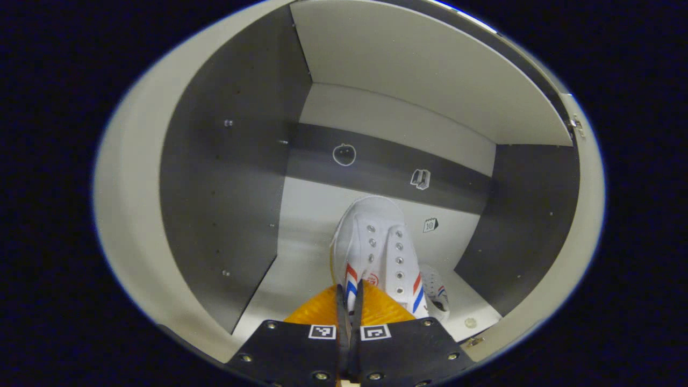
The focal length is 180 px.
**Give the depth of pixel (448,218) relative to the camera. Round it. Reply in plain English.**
The distance from the camera to pixel (448,218) is 18 inches.

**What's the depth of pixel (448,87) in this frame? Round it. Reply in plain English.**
From the look of it, pixel (448,87) is 9 inches from the camera.

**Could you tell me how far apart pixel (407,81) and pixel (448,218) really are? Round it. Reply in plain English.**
The actual distance between pixel (407,81) and pixel (448,218) is close to 17 inches.

